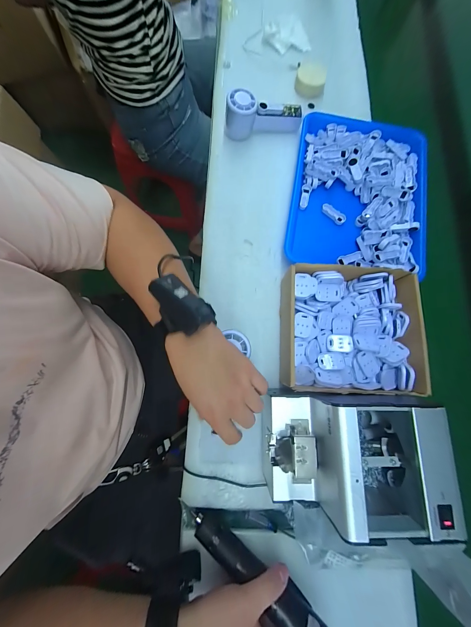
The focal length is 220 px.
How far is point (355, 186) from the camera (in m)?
0.41
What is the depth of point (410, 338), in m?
0.33
